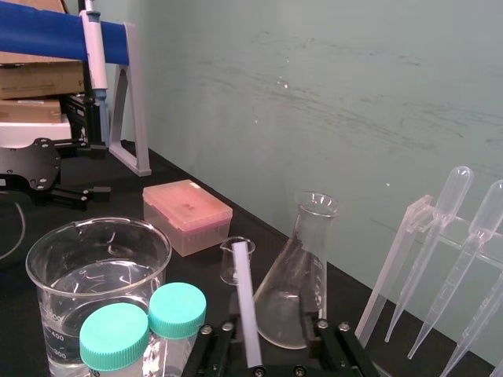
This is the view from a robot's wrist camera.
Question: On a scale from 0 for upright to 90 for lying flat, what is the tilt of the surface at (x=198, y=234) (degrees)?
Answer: 4

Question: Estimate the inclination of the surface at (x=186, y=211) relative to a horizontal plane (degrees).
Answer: 2

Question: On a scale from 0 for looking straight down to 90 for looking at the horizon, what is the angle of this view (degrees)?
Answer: 65

